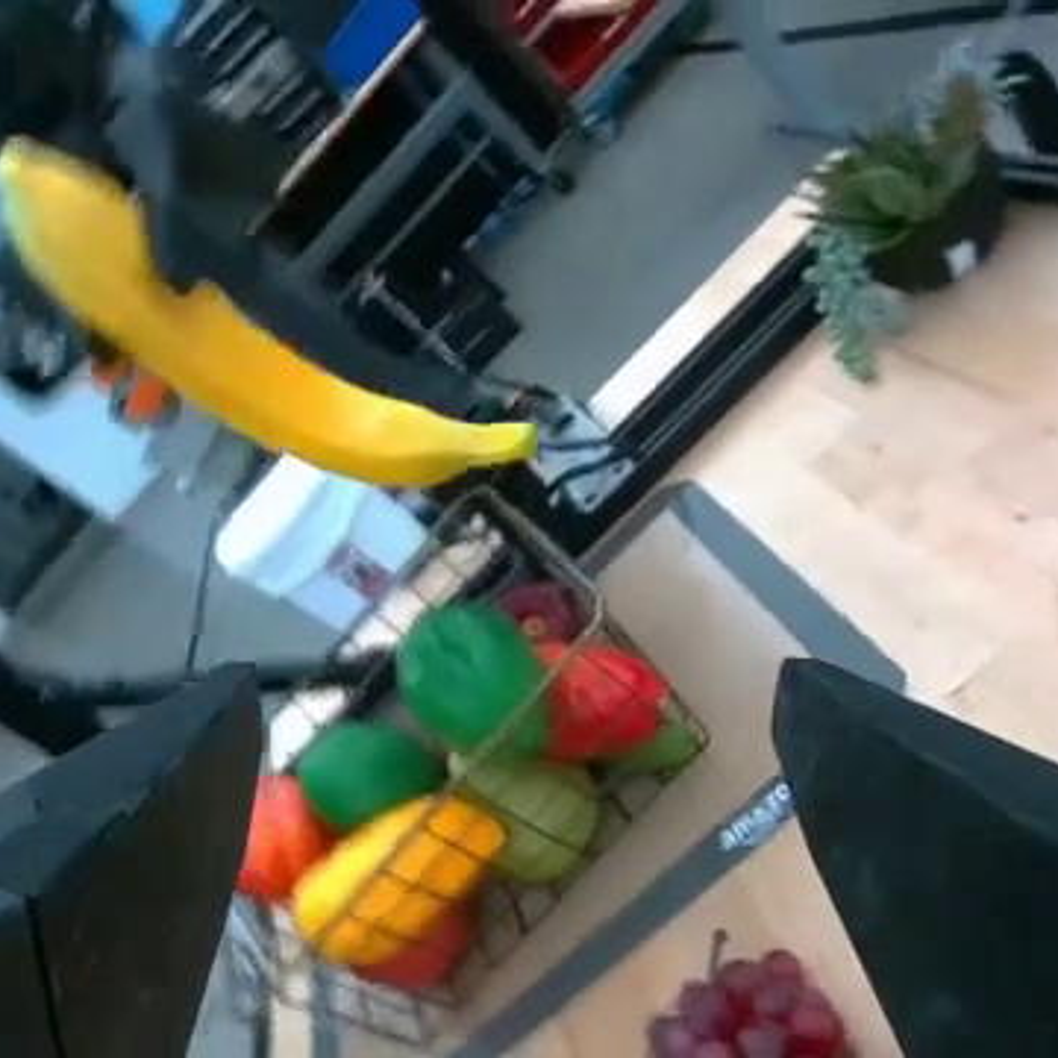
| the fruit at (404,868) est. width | 5.7 centimeters |
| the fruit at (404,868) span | 10.5 centimeters |
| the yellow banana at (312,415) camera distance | 33.1 centimeters |
